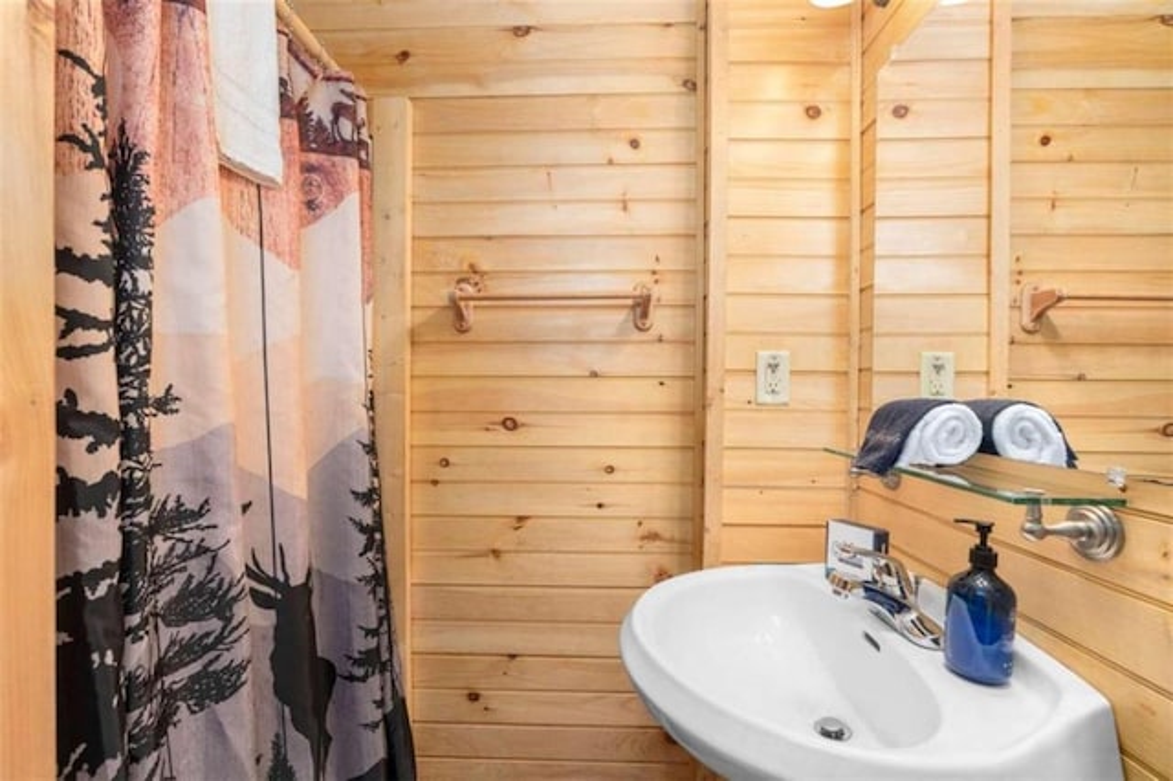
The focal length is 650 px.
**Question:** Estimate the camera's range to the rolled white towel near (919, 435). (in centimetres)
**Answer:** It's about 91.7 centimetres away.

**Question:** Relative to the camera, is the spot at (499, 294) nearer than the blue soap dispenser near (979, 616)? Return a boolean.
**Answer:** False

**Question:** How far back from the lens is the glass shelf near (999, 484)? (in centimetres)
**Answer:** 81.3 centimetres.

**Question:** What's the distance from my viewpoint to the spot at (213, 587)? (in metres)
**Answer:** Estimated at 0.870 metres.

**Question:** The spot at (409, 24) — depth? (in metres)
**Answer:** Approximately 1.374 metres.

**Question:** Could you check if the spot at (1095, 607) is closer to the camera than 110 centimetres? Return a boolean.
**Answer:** True

